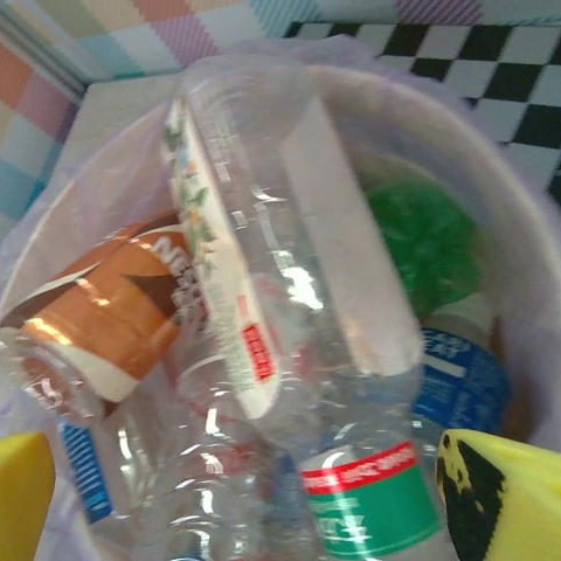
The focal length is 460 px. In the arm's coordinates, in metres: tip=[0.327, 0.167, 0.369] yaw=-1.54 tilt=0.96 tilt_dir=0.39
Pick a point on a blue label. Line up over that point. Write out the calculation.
Blue label: at (464, 394)
Going straight down, the gripper lands at: (329, 463)
Error right in the image: about 0.039 m
Error up in the image: about 0.029 m
Image right, in the arm's axes = (cos(yaw), sin(yaw)) = (cos(-1.54), sin(-1.54)) = (0.031, -1.000)
Image up, in the arm's axes = (-sin(yaw), cos(yaw)) = (1.000, 0.031)
Move = error right * image right + error up * image up = 0.039 * (0.031, -1.000) + 0.029 * (1.000, 0.031) = (0.030, -0.038) m
New position = tip + move = (0.327, 0.167) + (0.030, -0.038) = (0.357, 0.129) m
Length of the move = sqrt(0.030^2 + (-0.038)^2) = 0.048 m
Lined up to begin with (within 0.02 m)? 0.048 >= 0.02, so no
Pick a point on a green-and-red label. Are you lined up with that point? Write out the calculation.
Green-and-red label: at (373, 507)
Going straight down, the gripper lands at: (329, 463)
Error right in the image: about 0.011 m
Error up in the image: about -0.012 m
Image right, in the arm's axes = (cos(yaw), sin(yaw)) = (cos(-1.54), sin(-1.54)) = (0.031, -1.000)
Image up, in the arm's axes = (-sin(yaw), cos(yaw)) = (1.000, 0.031)
Move = error right * image right + error up * image up = 0.011 * (0.031, -1.000) + (-0.012) * (1.000, 0.031) = (-0.012, -0.011) m
New position = tip + move = (0.327, 0.167) + (-0.012, -0.011) = (0.315, 0.156) m
Length of the move = sqrt((-0.012)^2 + (-0.011)^2) = 0.016 m
Lined up (within 0.02 m)? 0.016 < 0.02, so yes
